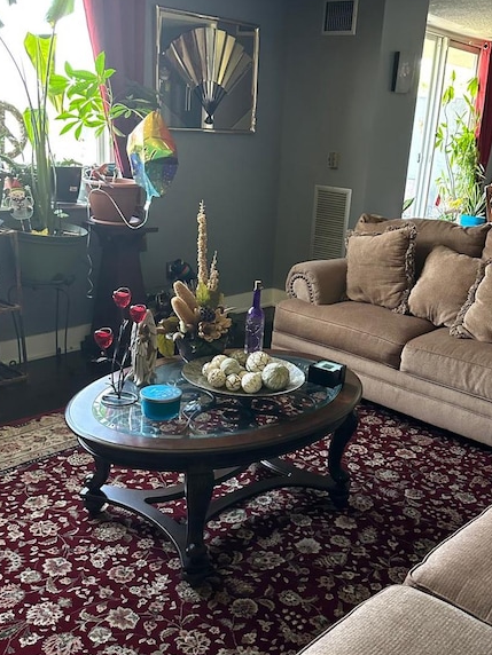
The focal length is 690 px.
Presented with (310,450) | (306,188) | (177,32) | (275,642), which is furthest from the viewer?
(306,188)

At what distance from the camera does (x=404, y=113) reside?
505 cm

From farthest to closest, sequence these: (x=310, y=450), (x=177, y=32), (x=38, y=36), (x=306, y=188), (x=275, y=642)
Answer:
(x=306, y=188)
(x=177, y=32)
(x=38, y=36)
(x=310, y=450)
(x=275, y=642)

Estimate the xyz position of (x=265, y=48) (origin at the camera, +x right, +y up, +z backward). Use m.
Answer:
(0.14, 1.97, -4.98)

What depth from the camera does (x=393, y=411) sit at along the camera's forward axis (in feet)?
11.4

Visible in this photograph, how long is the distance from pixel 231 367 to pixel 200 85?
2.83 metres

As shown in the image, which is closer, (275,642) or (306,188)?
(275,642)

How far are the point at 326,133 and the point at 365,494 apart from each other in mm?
3105

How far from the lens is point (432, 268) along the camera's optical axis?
3554mm

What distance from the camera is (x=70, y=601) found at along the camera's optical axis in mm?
2025

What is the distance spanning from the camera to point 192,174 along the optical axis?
15.4 ft

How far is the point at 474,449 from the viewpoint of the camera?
10.3ft

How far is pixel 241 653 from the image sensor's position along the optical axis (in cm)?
185

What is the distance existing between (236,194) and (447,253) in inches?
77.6

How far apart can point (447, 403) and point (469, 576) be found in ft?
5.49

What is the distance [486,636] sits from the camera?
4.43 ft

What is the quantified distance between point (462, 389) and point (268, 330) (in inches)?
73.5

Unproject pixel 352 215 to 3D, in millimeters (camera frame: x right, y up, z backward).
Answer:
(768, 800, -4948)

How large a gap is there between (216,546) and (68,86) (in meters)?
2.57

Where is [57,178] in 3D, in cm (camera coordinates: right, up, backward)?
(-107, 85, -402)

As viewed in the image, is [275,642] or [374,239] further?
[374,239]

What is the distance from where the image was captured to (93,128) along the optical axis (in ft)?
13.7

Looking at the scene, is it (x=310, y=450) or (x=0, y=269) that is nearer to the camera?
(x=310, y=450)
